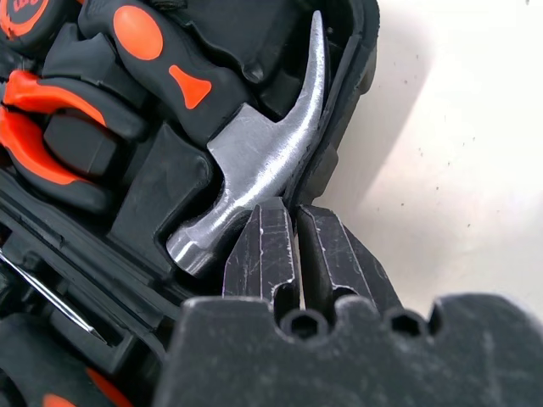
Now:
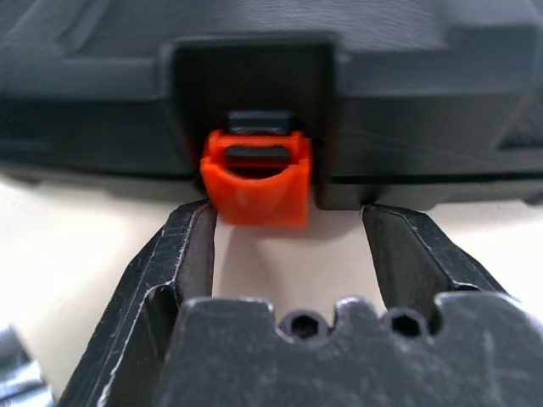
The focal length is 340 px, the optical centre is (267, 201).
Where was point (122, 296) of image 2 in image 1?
on the gripper
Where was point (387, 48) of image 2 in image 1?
out of view
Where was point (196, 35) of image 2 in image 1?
out of view
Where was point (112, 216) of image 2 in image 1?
out of view
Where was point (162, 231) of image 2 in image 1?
on the gripper
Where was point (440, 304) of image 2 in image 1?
on the gripper
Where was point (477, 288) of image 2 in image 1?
on the gripper
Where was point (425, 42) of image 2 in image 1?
out of view
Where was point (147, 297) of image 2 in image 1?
on the gripper
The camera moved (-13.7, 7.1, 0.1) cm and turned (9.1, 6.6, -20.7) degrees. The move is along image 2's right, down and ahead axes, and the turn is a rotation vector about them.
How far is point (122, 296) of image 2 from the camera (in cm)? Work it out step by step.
Same point in image 1: it moves with the camera, so can't triangulate
Depth by eye: about 6.1 cm
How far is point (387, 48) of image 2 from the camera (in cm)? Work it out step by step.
Same point in image 1: out of view, so can't triangulate
Depth by eye: about 6.2 cm
